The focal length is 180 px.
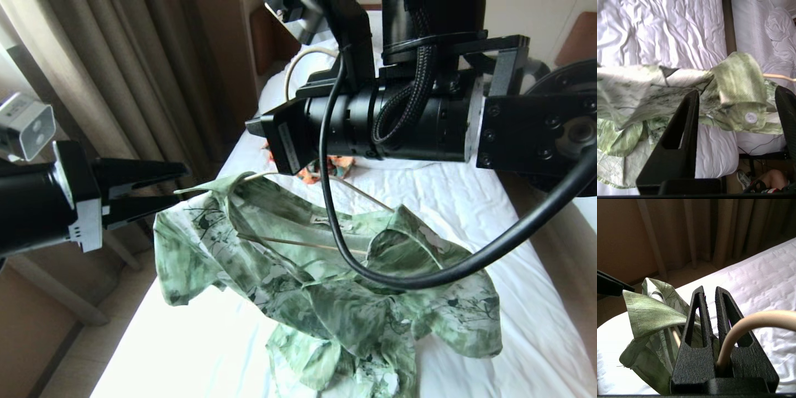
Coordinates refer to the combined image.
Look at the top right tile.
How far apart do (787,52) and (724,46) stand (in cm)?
90.1

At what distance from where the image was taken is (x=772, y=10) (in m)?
1.755

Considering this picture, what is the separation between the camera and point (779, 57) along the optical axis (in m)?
1.610

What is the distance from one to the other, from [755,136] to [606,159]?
116.5 cm

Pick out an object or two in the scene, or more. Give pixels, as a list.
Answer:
- white button (750, 117)

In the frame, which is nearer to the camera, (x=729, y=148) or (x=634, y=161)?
(x=634, y=161)

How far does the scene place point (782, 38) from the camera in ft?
5.496

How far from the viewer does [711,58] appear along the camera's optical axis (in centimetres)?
94.9

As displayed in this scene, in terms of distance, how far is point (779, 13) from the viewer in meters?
1.746

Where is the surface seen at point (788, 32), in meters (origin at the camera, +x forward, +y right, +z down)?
(1.704, 0.935, -0.683)

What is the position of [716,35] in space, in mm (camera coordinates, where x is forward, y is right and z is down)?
(1020, 118, -366)

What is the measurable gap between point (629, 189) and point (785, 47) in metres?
1.713

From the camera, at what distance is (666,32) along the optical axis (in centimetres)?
77.3

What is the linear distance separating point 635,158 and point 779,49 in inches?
63.52

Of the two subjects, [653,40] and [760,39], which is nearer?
[653,40]

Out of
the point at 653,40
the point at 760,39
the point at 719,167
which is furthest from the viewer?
the point at 760,39

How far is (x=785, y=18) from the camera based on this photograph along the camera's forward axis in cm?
173.7

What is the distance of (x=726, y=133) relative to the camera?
918 millimetres
